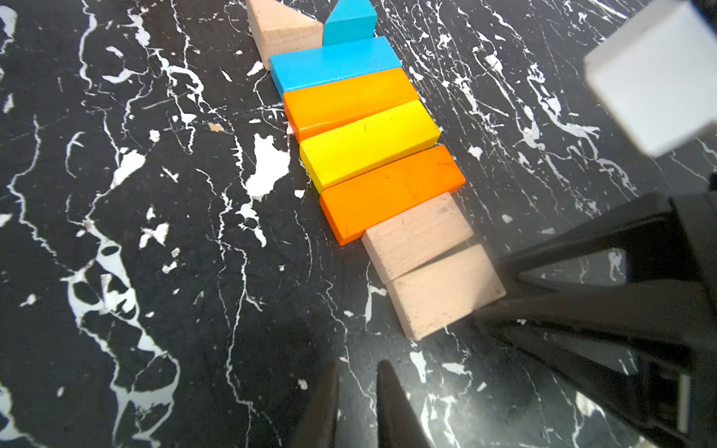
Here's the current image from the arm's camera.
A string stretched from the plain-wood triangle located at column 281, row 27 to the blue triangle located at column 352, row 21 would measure 1.9 inches.
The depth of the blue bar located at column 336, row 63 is 7.3 inches.
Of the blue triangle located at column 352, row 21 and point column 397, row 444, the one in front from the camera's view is point column 397, row 444.
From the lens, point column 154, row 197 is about 5.8 inches away.
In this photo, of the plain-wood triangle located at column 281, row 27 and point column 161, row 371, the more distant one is the plain-wood triangle located at column 281, row 27.
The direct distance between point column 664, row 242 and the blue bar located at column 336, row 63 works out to 7.5 inches.
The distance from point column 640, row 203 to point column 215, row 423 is 8.1 inches.
